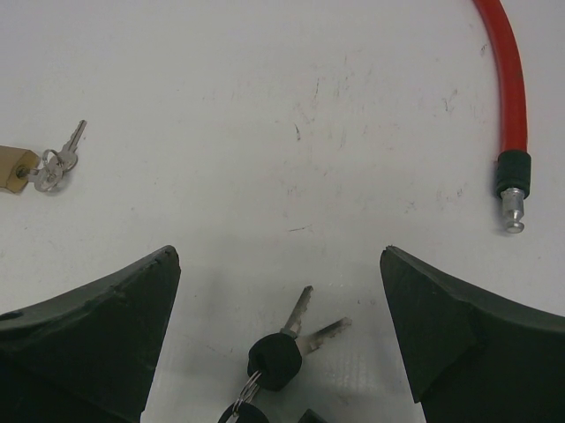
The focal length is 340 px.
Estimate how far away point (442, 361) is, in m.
0.094
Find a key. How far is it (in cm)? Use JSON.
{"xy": [277, 354], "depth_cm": 15.9}
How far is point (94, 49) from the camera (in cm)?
27.9
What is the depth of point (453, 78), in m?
0.237
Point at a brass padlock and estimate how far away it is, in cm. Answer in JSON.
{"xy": [16, 160], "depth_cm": 21.8}
